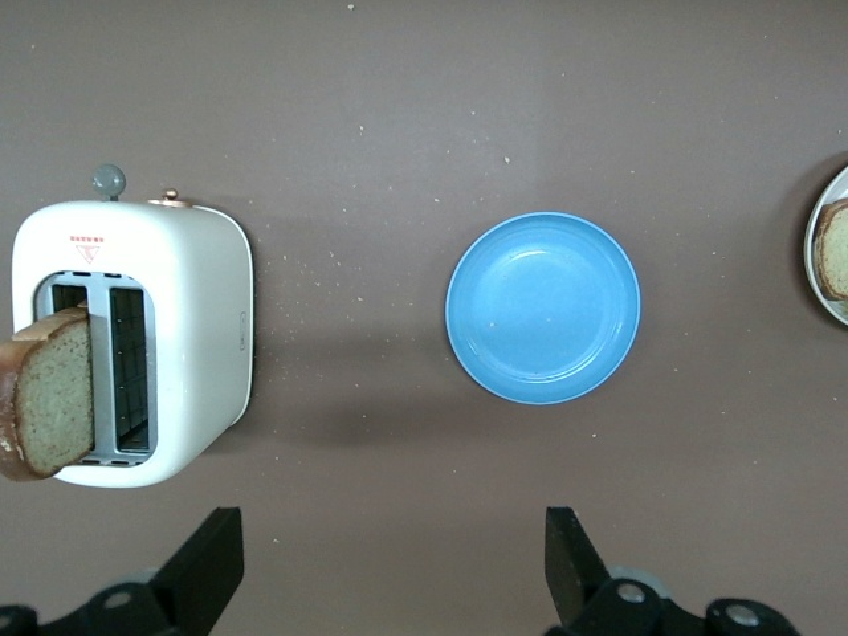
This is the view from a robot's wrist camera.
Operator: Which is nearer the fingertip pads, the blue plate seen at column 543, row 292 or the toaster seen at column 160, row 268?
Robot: the toaster
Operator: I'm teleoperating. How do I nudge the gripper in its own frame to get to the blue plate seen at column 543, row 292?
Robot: right by 13.0 centimetres, up by 6.2 centimetres, forward by 37.8 centimetres
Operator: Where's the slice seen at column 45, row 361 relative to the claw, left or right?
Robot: left
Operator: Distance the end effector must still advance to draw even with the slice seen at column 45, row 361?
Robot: 17.4 centimetres
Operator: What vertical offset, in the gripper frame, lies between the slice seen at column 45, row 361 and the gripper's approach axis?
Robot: up by 2.2 centimetres
